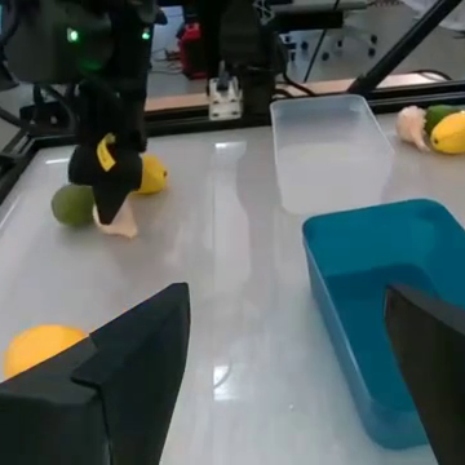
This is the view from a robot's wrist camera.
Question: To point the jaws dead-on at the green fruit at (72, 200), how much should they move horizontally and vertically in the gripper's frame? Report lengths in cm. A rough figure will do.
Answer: To center the green fruit at (72, 200) on the tool axis, the gripper moves 21 centimeters left and 7 centimeters down.

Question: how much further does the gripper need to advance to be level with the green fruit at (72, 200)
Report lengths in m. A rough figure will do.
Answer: In the gripper's forward direction, the gap from the tips to the green fruit at (72, 200) measures 0.37 meters.

